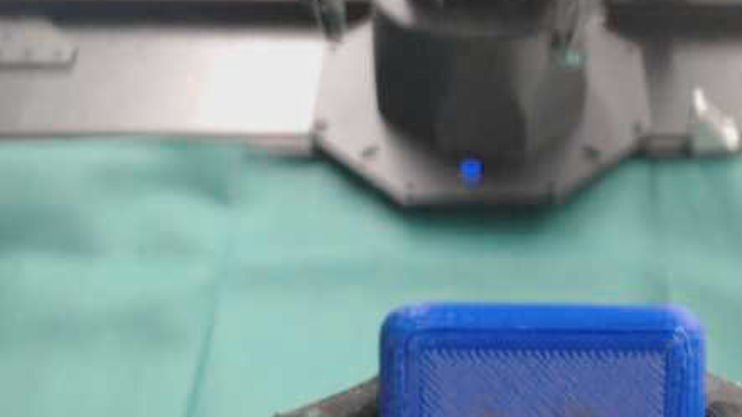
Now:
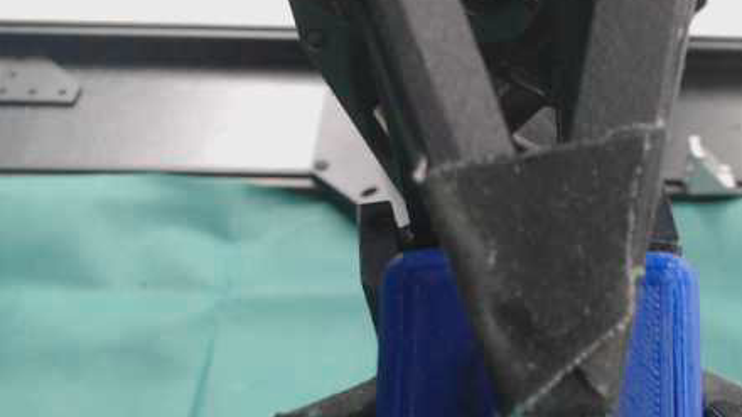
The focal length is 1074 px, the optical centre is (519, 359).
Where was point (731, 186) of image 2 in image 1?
[735, 142]
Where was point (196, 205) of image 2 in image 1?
[194, 170]
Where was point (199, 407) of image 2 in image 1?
[202, 377]
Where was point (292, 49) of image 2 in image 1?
[293, 8]
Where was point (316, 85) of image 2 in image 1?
[316, 43]
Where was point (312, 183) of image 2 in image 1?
[313, 143]
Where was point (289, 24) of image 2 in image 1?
out of view
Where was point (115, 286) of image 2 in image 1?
[115, 254]
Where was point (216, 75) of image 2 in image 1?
[212, 33]
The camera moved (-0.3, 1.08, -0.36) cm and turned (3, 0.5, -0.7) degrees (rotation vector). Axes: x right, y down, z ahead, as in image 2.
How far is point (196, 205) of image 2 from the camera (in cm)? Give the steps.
Match in image 1: (194, 170)
Lens distortion: small
Corrected for the turn = (194, 170) rotated by (-3, -0.5, 0.7) degrees = (188, 223)
Parallax in y = 223 − 205 = 18 px
Pixels from centre = 223 − 359 = -136 px
Depth = (focal length × move down − pixels from centre × move ahead) ÷ parallax = (1074 × 1.08 − (-136) × (-0.36)) ÷ 18 = (1159.92 − 48.96) ÷ 18 = 1110.96 ÷ 18 = 61.7 cm
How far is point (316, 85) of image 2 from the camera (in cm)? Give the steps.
Match in image 1: (316, 43)
Lens distortion: small
Corrected for the turn = (316, 43) rotated by (-3, -0.5, 0.7) degrees = (313, 100)
Parallax in y = 100 − 85 = 15 px
Pixels from centre = 100 − 359 = -259 px
Depth = (focal length × move down − pixels from centre × move ahead) ÷ parallax = (1074 × 1.08 − (-259) × (-0.36)) ÷ 15 = (1159.92 − 93.24) ÷ 15 = 1066.68 ÷ 15 = 71.1 cm
